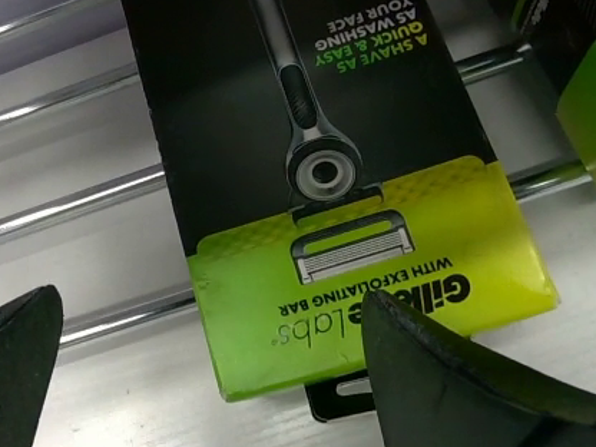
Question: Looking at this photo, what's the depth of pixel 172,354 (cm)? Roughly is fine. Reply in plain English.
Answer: 24 centimeters, roughly.

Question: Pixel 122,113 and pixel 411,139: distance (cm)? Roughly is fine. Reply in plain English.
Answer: Straight line: 16 centimeters.

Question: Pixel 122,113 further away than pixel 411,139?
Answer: Yes.

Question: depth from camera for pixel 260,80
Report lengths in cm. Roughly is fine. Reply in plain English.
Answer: About 21 centimeters.

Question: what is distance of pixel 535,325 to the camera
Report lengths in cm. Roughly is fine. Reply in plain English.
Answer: Close to 23 centimeters.

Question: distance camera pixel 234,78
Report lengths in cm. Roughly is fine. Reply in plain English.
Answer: Around 21 centimeters.

